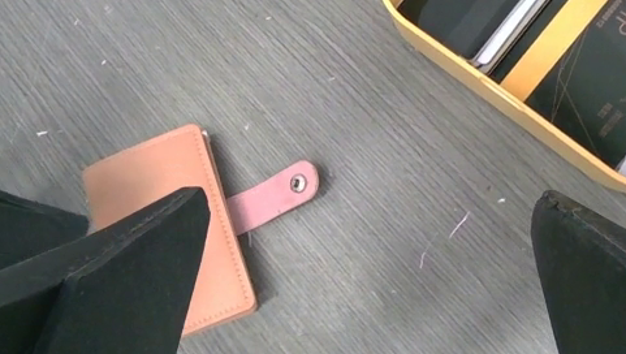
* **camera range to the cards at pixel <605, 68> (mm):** 259
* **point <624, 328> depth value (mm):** 91
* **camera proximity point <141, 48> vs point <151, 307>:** point <151, 307>
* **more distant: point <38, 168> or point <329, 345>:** point <38, 168>
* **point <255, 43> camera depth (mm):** 327
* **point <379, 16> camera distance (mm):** 308
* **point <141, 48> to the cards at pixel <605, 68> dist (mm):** 263
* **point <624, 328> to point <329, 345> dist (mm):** 221
